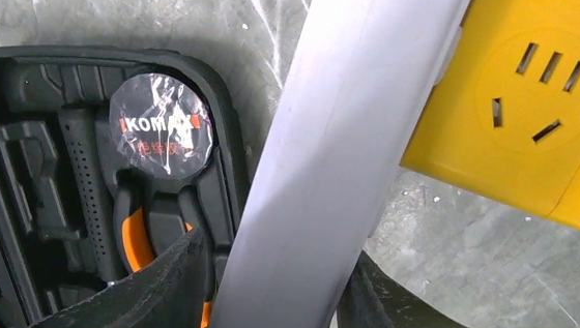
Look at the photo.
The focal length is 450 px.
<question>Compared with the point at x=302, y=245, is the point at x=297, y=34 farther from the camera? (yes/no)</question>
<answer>yes</answer>
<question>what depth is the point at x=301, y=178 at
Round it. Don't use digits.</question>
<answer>ten centimetres</answer>
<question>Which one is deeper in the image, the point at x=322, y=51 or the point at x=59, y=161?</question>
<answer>the point at x=59, y=161</answer>
